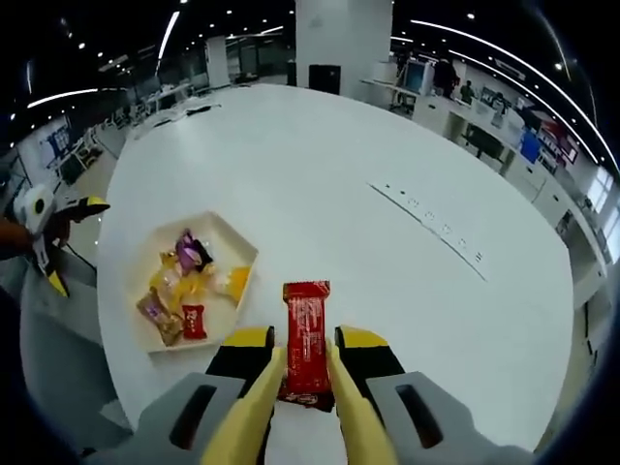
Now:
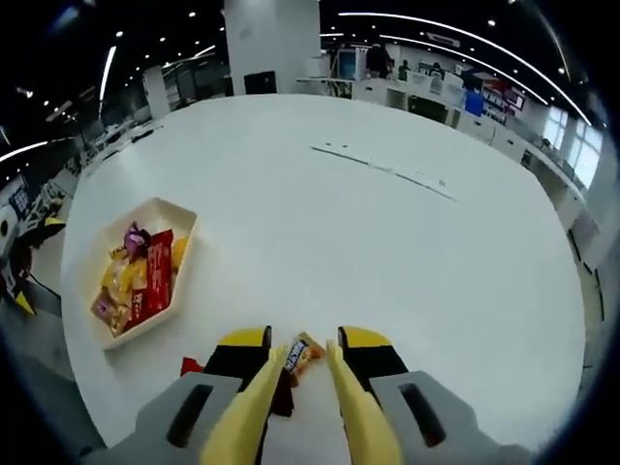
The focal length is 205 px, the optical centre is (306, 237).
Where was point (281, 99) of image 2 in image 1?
[343, 105]
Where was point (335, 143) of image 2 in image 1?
[394, 187]
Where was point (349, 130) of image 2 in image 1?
[408, 168]
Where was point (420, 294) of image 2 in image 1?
[420, 363]
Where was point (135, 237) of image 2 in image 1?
[191, 253]
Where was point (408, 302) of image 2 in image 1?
[409, 368]
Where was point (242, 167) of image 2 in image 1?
[301, 191]
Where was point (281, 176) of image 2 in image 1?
[337, 216]
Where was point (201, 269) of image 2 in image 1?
[253, 299]
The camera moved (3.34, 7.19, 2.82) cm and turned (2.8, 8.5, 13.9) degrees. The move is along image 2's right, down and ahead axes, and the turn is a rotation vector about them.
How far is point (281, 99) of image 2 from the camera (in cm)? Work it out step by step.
In image 1: (343, 105)
Lens distortion: too large to triangulate
Estimated depth ≈ 81.6 cm
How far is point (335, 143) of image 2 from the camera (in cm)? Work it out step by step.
In image 1: (394, 187)
Lens distortion: too large to triangulate
Estimated depth ≈ 39.3 cm
